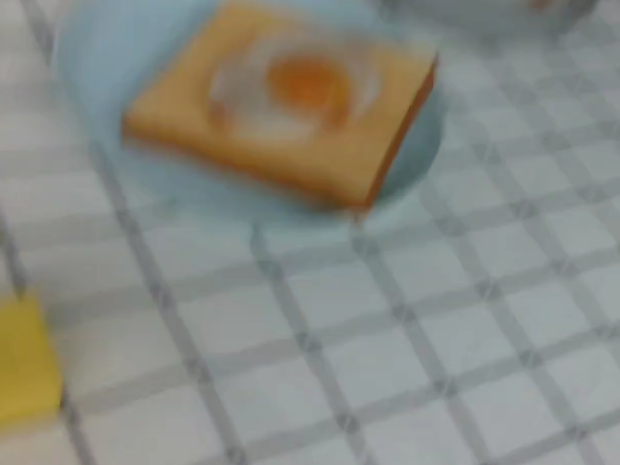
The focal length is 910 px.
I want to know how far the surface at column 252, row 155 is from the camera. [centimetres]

41

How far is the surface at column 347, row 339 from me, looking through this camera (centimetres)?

40

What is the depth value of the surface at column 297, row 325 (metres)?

0.40

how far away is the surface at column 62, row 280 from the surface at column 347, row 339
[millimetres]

119

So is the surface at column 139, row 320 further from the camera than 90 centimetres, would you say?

no

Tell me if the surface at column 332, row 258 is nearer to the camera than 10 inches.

no

